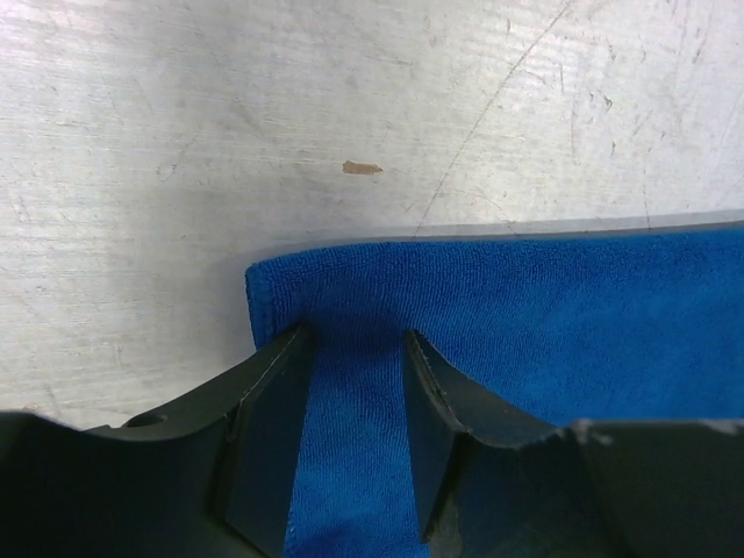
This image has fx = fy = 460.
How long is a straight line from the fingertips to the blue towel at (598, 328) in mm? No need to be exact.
Roughly 106 mm
